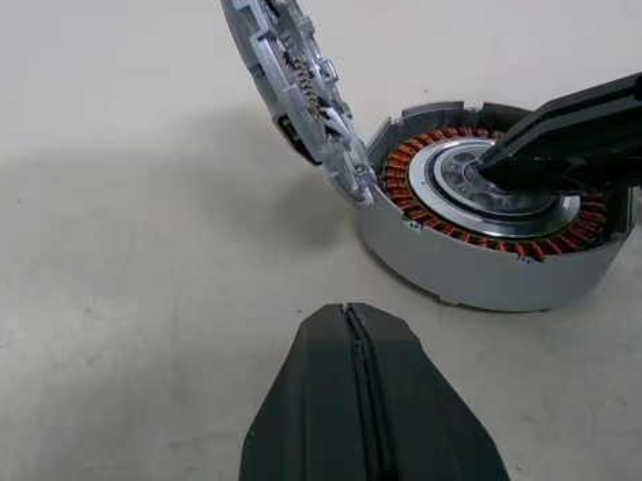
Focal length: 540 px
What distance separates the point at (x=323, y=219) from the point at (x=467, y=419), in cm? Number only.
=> 13.6
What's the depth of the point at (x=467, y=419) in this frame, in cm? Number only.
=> 6.7
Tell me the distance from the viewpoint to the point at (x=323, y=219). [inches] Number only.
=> 7.8
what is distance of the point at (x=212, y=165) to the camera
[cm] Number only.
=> 21.7
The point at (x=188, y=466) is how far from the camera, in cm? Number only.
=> 12.6
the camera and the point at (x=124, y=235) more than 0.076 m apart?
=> Yes
